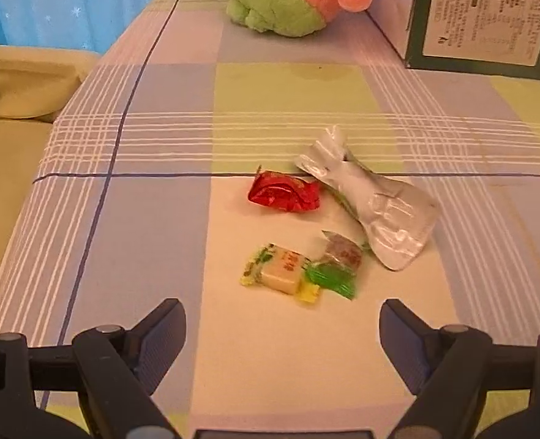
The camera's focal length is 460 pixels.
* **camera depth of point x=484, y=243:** 28.6 cm
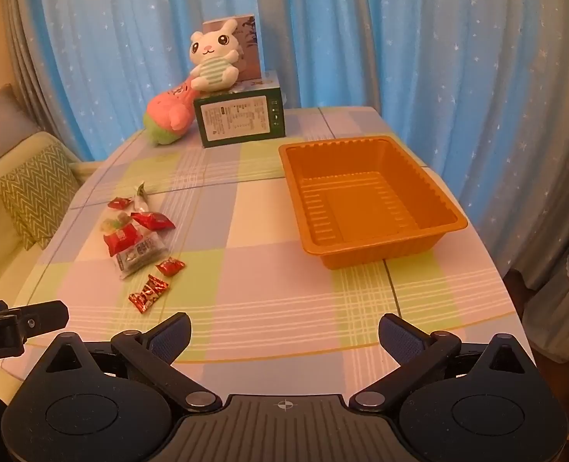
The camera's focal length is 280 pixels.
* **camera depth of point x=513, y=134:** 75.6 cm
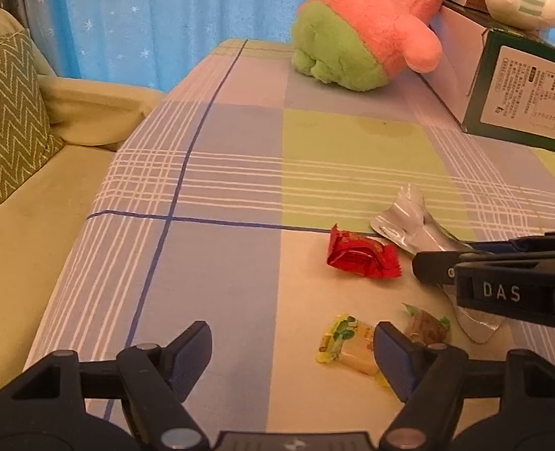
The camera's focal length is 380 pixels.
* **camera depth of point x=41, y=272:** 62.6 cm
